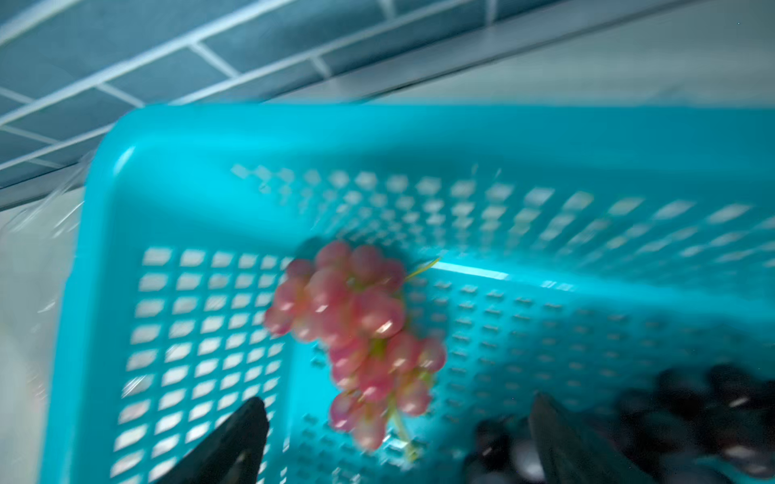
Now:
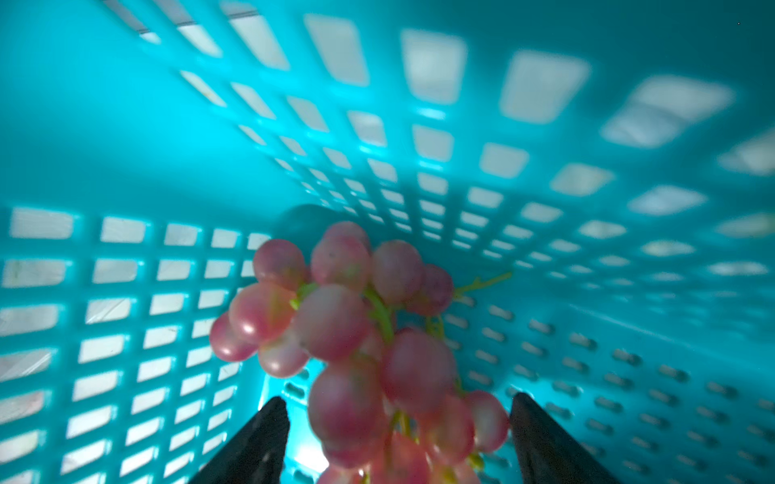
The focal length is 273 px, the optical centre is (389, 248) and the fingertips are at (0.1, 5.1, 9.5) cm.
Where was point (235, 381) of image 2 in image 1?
[280, 357]
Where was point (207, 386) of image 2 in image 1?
[261, 358]
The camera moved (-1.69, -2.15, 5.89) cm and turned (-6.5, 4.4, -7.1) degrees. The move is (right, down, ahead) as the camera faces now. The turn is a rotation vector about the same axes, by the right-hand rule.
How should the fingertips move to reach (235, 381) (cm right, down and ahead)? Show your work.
In image 1: (280, 357)
Lens distortion: small
With the camera's turn undone = (280, 357) rotated by (6.5, -4.4, 7.1) degrees = (248, 310)
Parallax in y = 310 - 381 = -71 px
Pixels from centre = 310 - 248 = 62 px
Depth = (focal length * move down - pixels from centre * move ahead) / parallax = (273 * (-2.15) - 62 * 5.89) / (-71) = (-586.95 - 365.18) / (-71) = -952.13 / (-71) = 13.4 cm
Right of the camera ~ -7.6 cm
Down from the camera ~ 6.1 cm
Offset = (right, down, depth) - fingertips = (-7.6, 6.1, 13.4) - (0.1, 5.1, 9.5) = (-7.7, 1.0, 3.9) cm
Would the fingertips close on that exact spot? no
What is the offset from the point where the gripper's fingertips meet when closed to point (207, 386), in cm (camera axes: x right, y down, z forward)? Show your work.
In image 1: (261, 358)
Lens distortion: small
With the camera's turn undone = (261, 358) rotated by (6.5, -4.4, 7.1) degrees = (229, 309)
Parallax in y = 309 - 386 = -77 px
Pixels from centre = 309 - 248 = 61 px
Depth = (focal length * move down - pixels from centre * move ahead) / parallax = (273 * (-2.15) - 61 * 5.89) / (-77) = (-586.95 - 359.29) / (-77) = -946.24 / (-77) = 12.3 cm
Right of the camera ~ -8.2 cm
Down from the camera ~ 5.8 cm
Offset = (right, down, depth) - fingertips = (-8.2, 5.8, 12.3) - (0.1, 5.1, 9.5) = (-8.3, 0.7, 2.8) cm
Would the fingertips close on that exact spot? no
